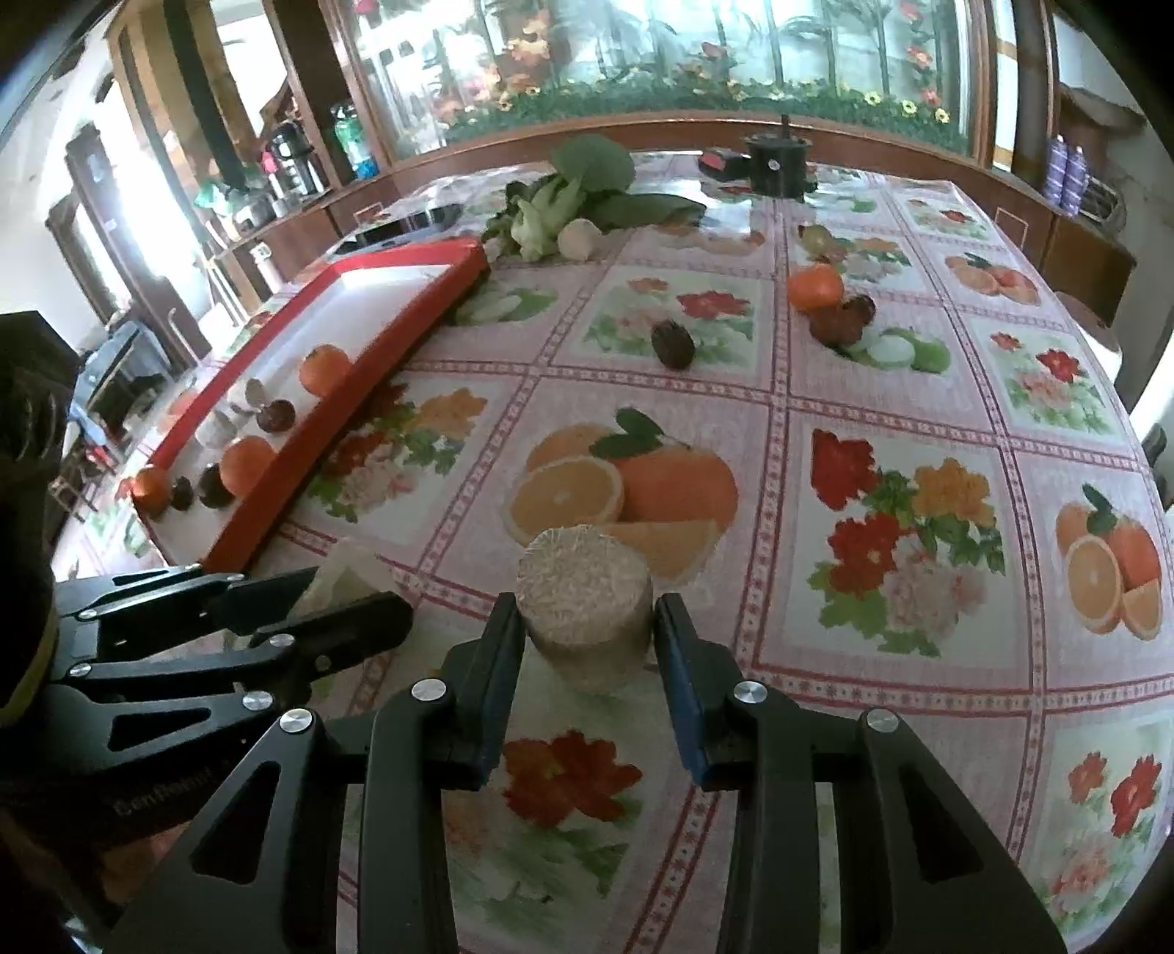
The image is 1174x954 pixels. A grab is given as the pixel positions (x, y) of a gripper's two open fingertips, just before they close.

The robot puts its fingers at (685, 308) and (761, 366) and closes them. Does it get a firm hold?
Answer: No

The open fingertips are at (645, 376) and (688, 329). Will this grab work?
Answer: Yes

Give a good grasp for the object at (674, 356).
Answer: [[642, 366], [703, 341]]

